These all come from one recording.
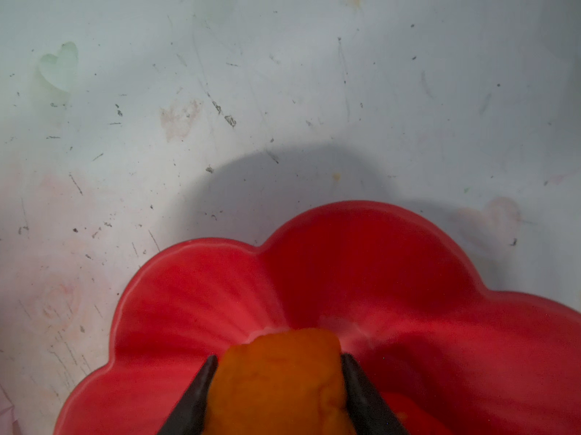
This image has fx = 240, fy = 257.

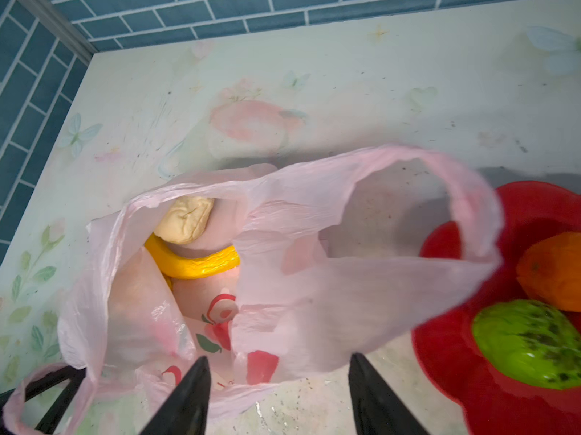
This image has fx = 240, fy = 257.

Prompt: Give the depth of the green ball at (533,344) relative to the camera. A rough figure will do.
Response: It's about 20 centimeters away.

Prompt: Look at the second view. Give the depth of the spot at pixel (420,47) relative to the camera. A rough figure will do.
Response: Depth: 40 centimeters.

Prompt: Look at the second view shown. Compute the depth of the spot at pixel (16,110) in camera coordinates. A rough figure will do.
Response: Estimated at 50 centimeters.

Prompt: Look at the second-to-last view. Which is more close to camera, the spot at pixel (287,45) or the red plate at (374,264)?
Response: The red plate at (374,264) is nearer.

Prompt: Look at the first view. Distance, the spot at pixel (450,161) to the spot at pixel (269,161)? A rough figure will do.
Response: Somewhere around 10 centimeters.

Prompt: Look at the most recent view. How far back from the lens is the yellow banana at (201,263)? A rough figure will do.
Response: Roughly 33 centimeters from the viewpoint.

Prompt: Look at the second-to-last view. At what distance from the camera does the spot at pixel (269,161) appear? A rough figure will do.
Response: It's 16 centimeters away.

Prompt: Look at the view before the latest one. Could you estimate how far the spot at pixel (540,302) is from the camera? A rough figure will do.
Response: The spot at pixel (540,302) sits about 9 centimeters away.

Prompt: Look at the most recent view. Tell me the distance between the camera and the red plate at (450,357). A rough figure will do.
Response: About 25 centimeters.

